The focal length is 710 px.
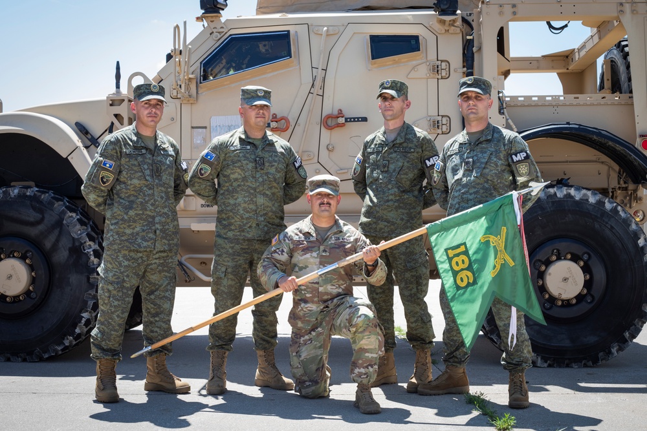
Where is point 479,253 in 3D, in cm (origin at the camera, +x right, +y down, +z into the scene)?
(85, 21, 387)

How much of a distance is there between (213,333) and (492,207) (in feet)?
6.07

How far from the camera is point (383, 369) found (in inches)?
175

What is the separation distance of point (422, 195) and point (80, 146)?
98.1 inches

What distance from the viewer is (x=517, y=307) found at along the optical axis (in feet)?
12.3

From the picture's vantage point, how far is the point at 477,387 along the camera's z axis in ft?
14.4

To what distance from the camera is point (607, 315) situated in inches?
191

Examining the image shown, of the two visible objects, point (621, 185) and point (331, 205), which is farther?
point (621, 185)

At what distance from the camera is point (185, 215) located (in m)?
5.32

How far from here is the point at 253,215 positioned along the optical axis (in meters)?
4.45

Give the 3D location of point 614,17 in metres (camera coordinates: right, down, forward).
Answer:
(2.10, -1.43, 5.12)

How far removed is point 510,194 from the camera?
3.86 metres

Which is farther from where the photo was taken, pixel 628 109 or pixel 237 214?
pixel 628 109

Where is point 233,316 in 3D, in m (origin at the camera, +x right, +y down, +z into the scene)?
(-0.56, 0.64, 4.44)

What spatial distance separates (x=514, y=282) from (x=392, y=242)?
2.24 feet

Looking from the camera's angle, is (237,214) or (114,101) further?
(114,101)

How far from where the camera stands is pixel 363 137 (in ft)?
17.0

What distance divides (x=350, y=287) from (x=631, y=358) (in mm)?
2481

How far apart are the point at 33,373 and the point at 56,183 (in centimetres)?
154

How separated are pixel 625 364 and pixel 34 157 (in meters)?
4.72

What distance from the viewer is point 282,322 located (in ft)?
25.3
